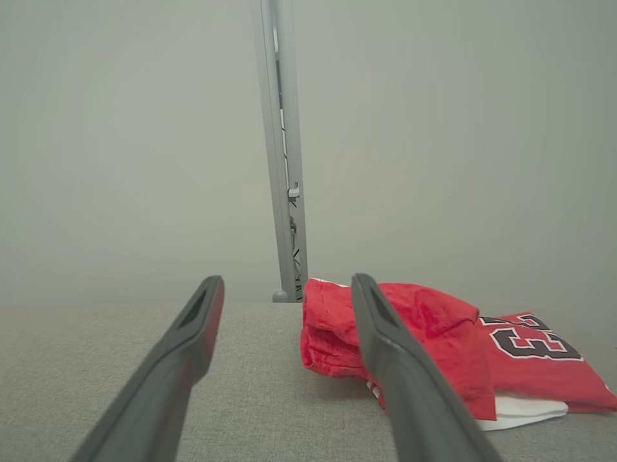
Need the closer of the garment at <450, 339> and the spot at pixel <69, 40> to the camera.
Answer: That's the garment at <450, 339>.
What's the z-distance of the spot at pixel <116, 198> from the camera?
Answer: Somewhere near 73.7cm.
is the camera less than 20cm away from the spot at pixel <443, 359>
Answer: Nope.
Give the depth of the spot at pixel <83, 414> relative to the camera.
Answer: I'd say 27.7cm.
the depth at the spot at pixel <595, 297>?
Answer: It's roughly 70.9cm from the lens.
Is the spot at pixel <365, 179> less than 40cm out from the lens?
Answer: Nope.
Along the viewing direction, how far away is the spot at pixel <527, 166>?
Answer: It's about 66.1cm away.
